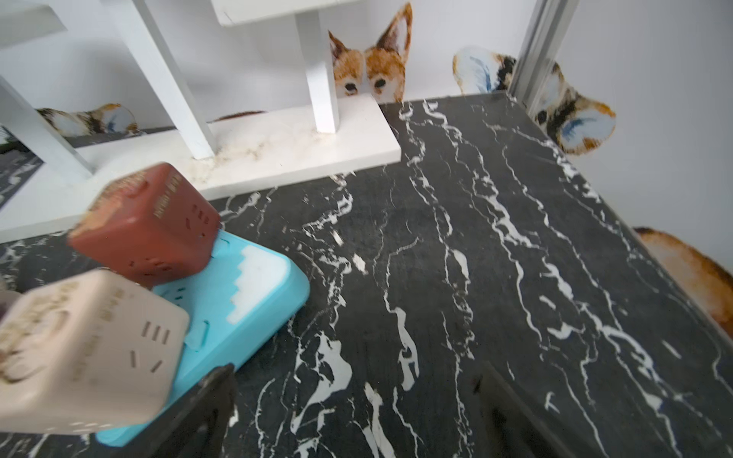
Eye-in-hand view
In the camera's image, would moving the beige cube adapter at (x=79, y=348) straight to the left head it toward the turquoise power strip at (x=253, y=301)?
No
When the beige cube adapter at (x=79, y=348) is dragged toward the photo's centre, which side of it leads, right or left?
Right
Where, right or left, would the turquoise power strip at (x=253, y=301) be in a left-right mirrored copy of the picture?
Right
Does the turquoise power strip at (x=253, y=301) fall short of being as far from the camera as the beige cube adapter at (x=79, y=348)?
No
